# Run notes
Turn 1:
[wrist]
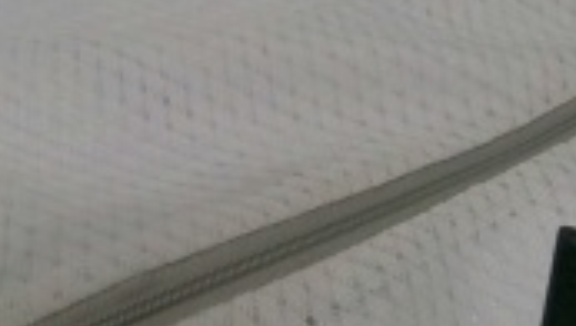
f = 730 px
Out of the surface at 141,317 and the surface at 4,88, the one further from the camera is the surface at 4,88.
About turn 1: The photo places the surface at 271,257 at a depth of 6.5 inches.
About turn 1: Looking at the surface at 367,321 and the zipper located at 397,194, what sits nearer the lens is the surface at 367,321.
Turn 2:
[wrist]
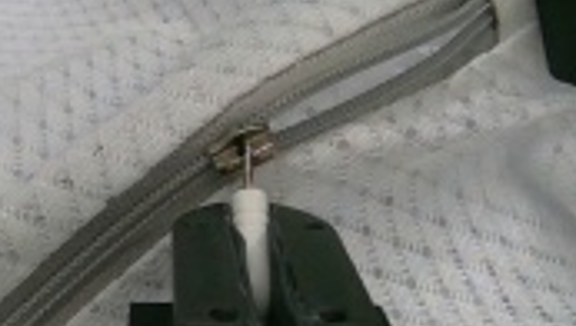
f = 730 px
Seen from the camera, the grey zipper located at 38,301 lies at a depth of 3.9 inches.
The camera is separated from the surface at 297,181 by 5.2 inches.
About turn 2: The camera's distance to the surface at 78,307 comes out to 4.3 inches.
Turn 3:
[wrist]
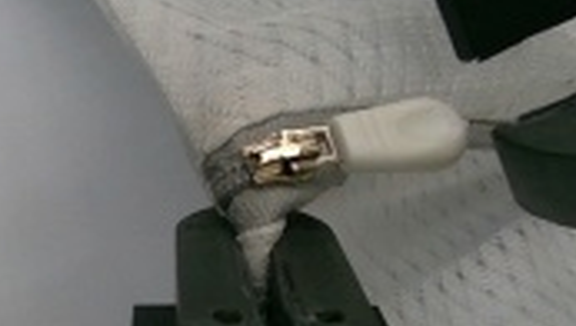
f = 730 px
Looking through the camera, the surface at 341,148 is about 3.4 inches away.
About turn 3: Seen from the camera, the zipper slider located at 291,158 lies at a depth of 3.4 inches.
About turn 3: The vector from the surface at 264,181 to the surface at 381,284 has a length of 2.7 inches.
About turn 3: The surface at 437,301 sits 6.1 inches from the camera.
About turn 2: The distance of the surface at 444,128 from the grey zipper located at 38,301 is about 3.3 inches.
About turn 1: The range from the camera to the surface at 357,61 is 8.6 inches.
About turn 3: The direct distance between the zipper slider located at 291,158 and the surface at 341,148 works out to 0.2 inches.
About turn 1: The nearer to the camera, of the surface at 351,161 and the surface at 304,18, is the surface at 351,161.
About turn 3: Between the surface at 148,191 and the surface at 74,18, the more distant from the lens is the surface at 74,18.
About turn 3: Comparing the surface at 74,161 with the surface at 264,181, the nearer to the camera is the surface at 264,181.
